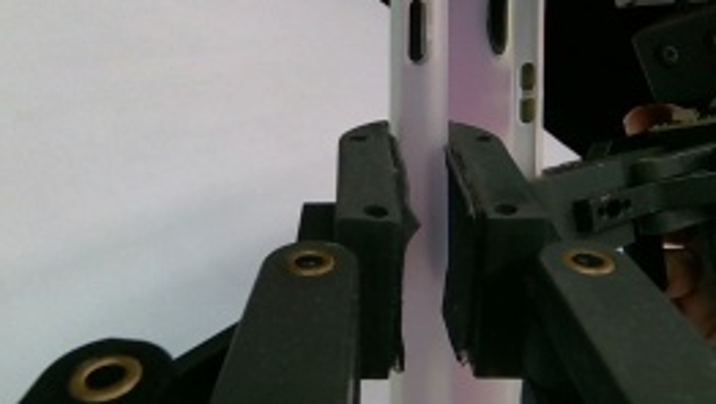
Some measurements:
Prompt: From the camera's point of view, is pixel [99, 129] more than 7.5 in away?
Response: Yes

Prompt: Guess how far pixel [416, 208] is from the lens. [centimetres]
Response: 11 cm

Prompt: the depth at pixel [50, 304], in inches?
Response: 9 in

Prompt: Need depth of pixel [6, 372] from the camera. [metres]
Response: 0.21 m

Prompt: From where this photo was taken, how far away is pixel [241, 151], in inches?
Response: 14 in

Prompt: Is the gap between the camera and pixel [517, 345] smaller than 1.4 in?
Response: No

